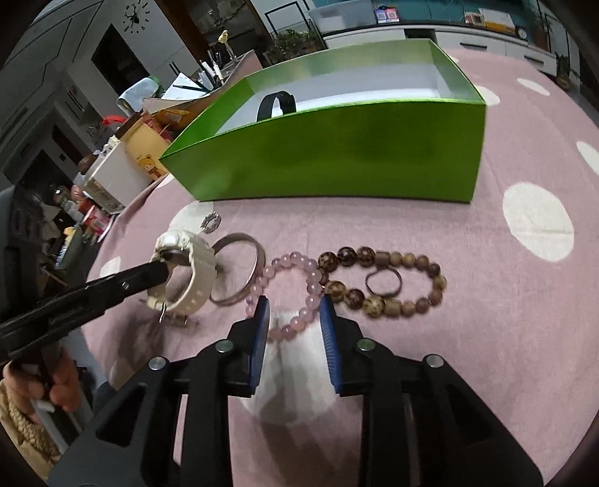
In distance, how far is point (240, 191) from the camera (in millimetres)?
209

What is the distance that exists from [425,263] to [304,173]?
0.101 metres

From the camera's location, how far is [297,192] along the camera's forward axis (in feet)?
0.599

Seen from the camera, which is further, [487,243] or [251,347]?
[487,243]

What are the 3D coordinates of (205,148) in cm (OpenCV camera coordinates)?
(-7.4, -7.7, 16.5)

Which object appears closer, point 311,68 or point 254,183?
point 254,183

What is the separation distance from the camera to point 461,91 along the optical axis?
0.328ft

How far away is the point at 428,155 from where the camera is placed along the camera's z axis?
108mm

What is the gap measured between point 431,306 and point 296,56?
2.093 m

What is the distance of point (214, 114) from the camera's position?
25.4cm

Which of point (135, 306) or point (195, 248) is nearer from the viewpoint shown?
point (195, 248)

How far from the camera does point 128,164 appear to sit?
35.2 centimetres

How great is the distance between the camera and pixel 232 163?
175 mm

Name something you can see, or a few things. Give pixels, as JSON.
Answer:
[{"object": "pink bead bracelet", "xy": [296, 277]}, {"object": "metal bangle", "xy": [240, 274]}, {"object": "brown bead bracelet", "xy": [386, 279]}]

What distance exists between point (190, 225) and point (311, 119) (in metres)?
0.179

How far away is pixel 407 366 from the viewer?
0.068 meters

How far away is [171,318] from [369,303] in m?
0.139

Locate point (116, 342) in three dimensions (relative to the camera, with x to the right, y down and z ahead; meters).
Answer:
(-0.208, 0.114, 0.187)
